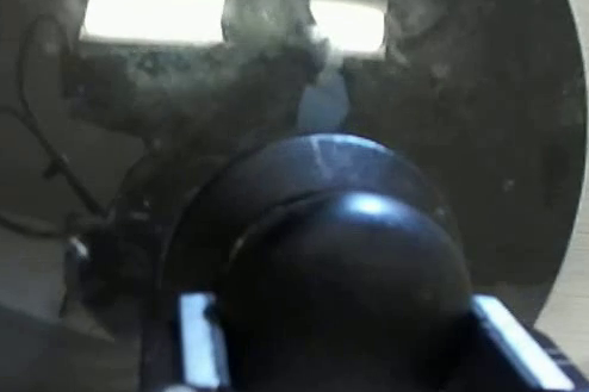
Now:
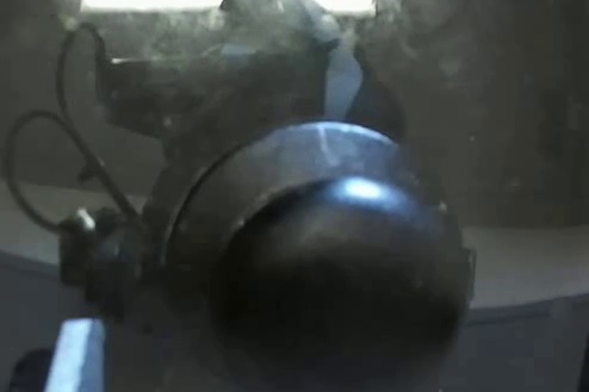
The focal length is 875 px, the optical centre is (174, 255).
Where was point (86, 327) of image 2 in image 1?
moved
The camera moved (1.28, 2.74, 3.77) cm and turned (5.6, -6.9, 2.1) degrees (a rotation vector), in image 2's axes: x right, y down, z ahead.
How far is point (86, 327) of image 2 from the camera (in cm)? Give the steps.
Match in image 1: it moved, so can't triangulate
Depth ≈ 15.1 cm
